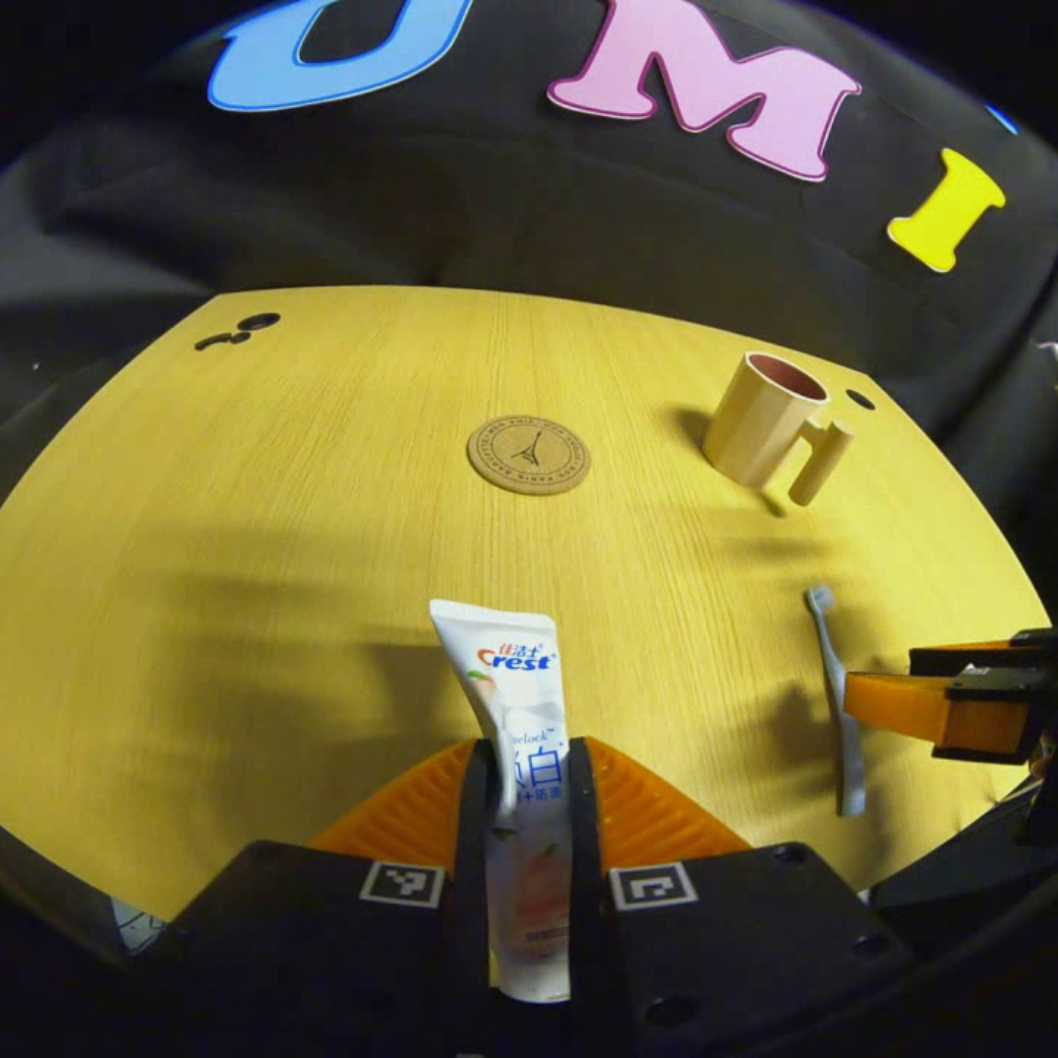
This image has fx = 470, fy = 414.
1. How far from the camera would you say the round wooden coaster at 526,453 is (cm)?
34.0
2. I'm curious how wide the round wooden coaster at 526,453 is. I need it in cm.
9.0
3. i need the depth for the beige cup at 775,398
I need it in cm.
30.4
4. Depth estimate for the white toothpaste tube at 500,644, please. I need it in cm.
14.3
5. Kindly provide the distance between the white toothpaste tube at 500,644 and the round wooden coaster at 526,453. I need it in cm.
22.6
